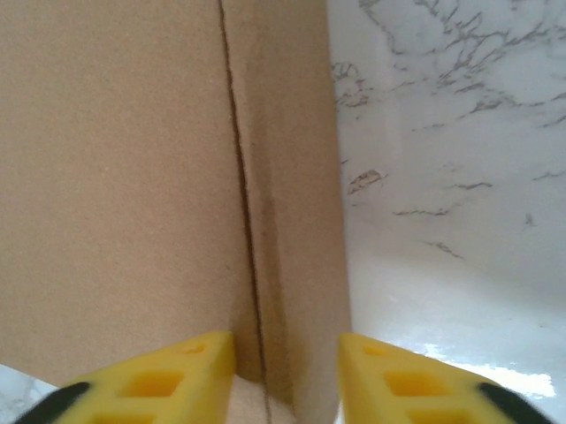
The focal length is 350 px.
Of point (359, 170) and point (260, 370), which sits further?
point (359, 170)

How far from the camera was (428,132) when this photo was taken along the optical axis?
10.7 centimetres

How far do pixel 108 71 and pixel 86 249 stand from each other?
0.064 m

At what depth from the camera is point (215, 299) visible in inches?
3.82

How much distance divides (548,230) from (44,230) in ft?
0.572

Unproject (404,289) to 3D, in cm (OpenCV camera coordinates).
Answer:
(4.2, 2.5, 11.8)

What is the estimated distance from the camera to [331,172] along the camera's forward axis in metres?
0.115

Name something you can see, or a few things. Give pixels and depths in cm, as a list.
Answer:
- lid [115,177]: 10.9 cm

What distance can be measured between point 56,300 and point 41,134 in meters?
0.069

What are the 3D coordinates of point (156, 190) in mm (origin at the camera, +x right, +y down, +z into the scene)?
(-37, -7, 101)

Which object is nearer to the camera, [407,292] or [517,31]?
[517,31]

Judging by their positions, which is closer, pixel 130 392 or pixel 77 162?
pixel 130 392

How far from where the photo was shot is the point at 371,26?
0.110 meters

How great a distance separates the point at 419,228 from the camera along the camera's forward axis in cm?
11.3

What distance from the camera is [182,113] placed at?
9.0 cm

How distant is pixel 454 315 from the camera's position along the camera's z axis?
112mm

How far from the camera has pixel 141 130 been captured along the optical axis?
0.099m

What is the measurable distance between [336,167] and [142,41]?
6.9cm
